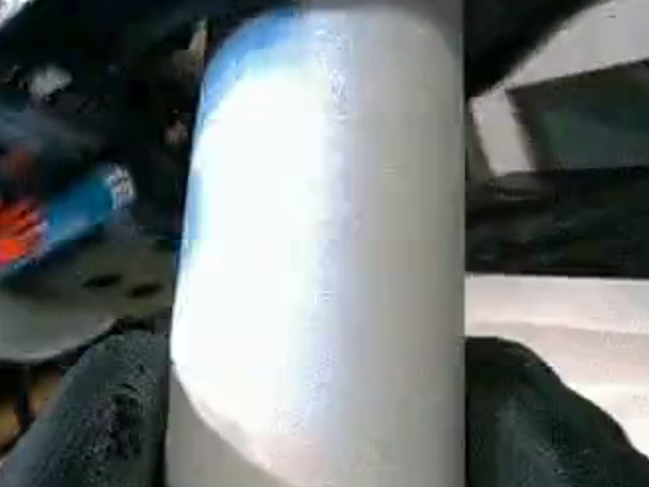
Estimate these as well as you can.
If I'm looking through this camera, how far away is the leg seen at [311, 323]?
3.4 inches
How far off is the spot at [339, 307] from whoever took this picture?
3.4 inches
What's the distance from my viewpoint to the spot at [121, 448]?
3.0 inches
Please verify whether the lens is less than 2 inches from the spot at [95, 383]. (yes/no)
no
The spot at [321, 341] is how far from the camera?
3.3 inches
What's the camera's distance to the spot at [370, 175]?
3.7 inches
